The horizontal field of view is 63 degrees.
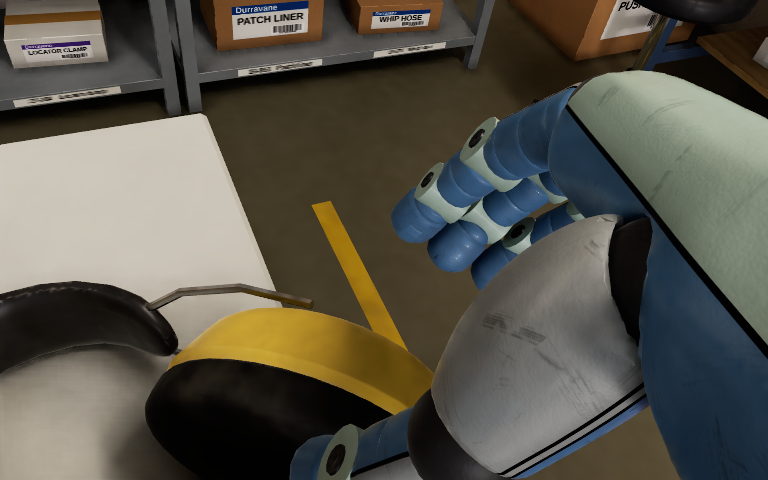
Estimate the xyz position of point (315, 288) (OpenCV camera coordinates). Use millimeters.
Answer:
(-151, 107, 1371)

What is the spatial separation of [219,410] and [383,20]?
181.0 cm

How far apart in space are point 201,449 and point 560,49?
2221mm

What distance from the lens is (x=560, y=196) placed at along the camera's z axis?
160 millimetres

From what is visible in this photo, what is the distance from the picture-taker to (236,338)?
180mm

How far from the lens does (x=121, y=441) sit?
0.755 ft

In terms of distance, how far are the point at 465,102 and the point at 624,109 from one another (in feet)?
6.107

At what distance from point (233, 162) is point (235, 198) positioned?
1330mm

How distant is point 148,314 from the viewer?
219 millimetres

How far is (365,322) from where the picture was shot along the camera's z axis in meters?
1.329

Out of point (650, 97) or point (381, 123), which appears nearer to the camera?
point (650, 97)

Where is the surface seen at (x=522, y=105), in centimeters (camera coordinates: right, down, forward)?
(42.8, -41.6, 192.6)

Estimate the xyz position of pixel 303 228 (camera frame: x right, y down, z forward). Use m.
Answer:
(-0.192, -0.027, 1.482)

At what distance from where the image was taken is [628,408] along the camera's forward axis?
0.255 ft

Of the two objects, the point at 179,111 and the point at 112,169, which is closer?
the point at 112,169

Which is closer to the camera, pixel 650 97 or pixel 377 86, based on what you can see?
pixel 650 97

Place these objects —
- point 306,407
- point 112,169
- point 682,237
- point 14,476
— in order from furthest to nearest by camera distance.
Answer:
point 112,169
point 14,476
point 306,407
point 682,237

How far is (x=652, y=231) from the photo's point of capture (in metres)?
0.075

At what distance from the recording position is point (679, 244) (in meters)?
0.066

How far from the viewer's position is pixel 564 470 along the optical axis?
1169 millimetres

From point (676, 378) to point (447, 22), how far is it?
2.032 meters

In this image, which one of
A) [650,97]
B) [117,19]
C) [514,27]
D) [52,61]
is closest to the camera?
[650,97]

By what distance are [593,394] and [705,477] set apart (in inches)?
0.66
